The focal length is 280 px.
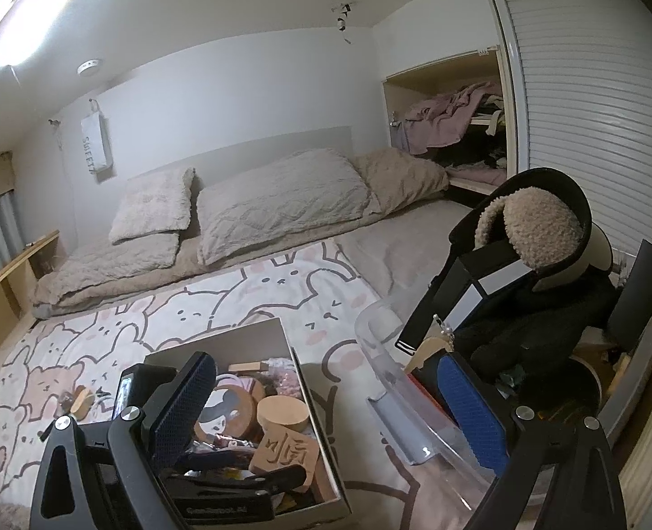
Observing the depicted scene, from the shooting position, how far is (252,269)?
2.854 feet

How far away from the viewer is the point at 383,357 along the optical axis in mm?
223

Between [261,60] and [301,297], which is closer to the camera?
[301,297]

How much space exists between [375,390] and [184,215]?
98.4 centimetres

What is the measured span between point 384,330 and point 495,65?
1.080m

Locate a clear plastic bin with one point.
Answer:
(397, 398)

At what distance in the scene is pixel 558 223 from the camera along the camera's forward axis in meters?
0.205

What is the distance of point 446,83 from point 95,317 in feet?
6.251

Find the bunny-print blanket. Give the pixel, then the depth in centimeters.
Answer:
[235,291], 76.8 centimeters

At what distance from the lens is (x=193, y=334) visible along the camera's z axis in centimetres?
61.2

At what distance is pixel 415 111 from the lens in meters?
1.092

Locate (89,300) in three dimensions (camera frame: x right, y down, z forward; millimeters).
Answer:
(-941, 127, 801)

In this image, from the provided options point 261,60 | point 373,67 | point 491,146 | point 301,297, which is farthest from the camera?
point 373,67

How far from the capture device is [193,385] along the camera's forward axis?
3.32 inches

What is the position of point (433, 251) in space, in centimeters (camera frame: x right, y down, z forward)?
(30.5, -3.9, 74.7)

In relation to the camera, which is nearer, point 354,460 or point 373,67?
point 354,460

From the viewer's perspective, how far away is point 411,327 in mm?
307

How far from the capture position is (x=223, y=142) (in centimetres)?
117.5

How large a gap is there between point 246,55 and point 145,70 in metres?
0.508
